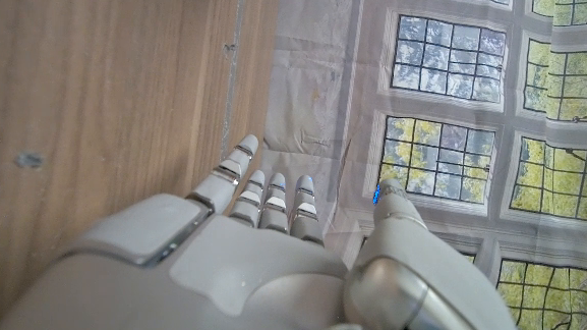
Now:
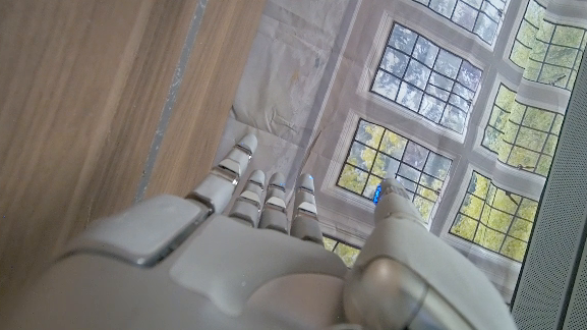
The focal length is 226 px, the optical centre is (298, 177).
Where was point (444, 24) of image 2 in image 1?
[451, 1]
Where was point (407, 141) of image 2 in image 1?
[441, 125]
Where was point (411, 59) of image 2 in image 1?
[426, 44]
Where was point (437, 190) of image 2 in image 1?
[486, 167]
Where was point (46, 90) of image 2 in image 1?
[154, 174]
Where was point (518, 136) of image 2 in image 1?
[565, 88]
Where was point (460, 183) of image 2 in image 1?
[510, 154]
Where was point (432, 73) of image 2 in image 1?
[452, 51]
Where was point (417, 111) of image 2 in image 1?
[445, 93]
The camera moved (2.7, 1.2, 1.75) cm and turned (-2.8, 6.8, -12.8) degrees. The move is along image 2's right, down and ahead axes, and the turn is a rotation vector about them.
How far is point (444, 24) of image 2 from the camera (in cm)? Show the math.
Match in image 1: (451, 1)
Lens distortion: small, but non-square pixels can throw off triangulation
Estimated depth ≈ 55.8 cm
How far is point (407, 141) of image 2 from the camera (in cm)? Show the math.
Match in image 1: (441, 125)
Lens distortion: small
Without the rotation = (441, 125) rotated by (2.8, -6.8, 12.8) degrees = (416, 146)
Shift in x = 416 − 407 = 9 px, too small to triangulate
Estimated depth ≈ 55.8 cm
